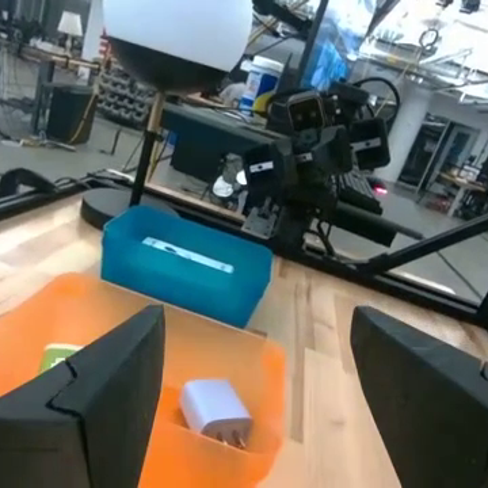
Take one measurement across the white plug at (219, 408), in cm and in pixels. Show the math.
True span ≈ 5.0 cm
Edges: (181, 395), (250, 420)
Span in the image = sqrt((250 - 181)^2 + (420 - 395)^2) = 73 px
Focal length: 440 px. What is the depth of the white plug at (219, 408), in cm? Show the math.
Distance from the camera = focal length * true span / span in the image = 440 * 5.0 / 73 = 30.1 cm
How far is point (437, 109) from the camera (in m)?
3.716
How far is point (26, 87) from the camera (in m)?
3.637
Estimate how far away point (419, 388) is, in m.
0.076
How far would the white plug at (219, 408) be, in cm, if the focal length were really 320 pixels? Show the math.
Distance from the camera = focal length * true span / span in the image = 320 * 5.0 / 73 = 21.9 cm
